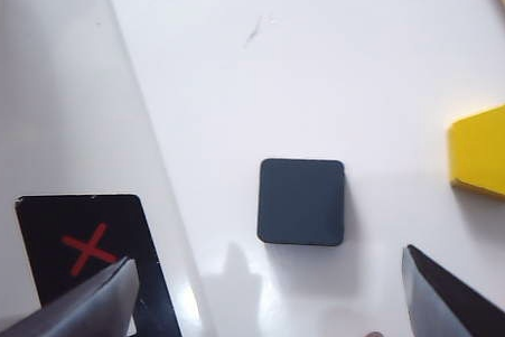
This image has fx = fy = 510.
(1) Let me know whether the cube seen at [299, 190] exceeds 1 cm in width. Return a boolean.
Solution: true
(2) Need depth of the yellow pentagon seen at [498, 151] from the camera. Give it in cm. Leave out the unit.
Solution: 18.7
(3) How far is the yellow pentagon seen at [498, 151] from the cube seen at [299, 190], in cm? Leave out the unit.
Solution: 7.4
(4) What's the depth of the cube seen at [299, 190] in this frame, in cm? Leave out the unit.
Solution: 19.1
